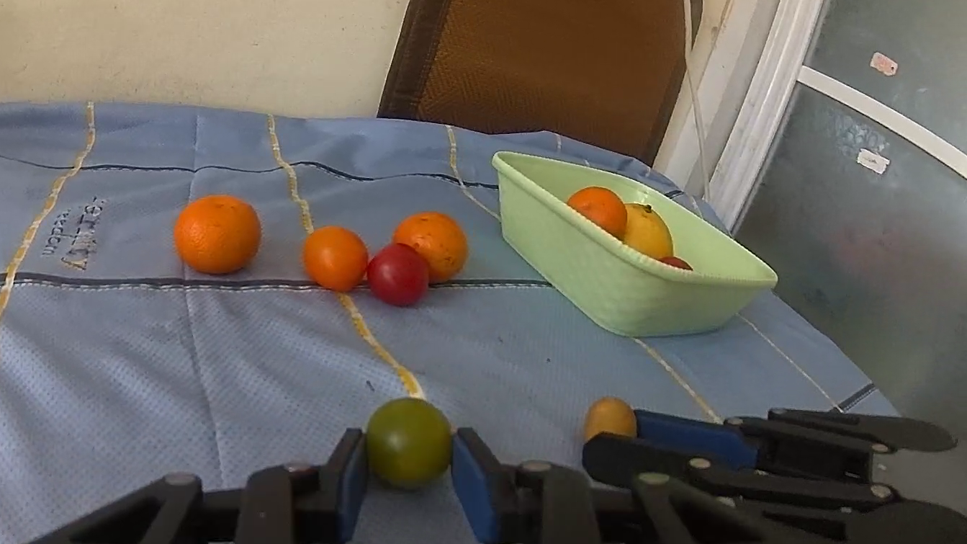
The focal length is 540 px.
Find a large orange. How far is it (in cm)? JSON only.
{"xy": [217, 230], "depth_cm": 21.9}
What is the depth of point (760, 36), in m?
0.524
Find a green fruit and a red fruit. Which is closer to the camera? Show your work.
Green fruit: pixel (410, 434), depth ~ 14.6 cm
Red fruit: pixel (397, 272), depth ~ 24.0 cm
Comparison: 14.6 < 24.0
Closer to the camera: green fruit
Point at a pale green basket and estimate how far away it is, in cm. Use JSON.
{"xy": [633, 295], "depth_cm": 26.2}
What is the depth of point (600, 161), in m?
0.572
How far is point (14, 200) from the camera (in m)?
0.235
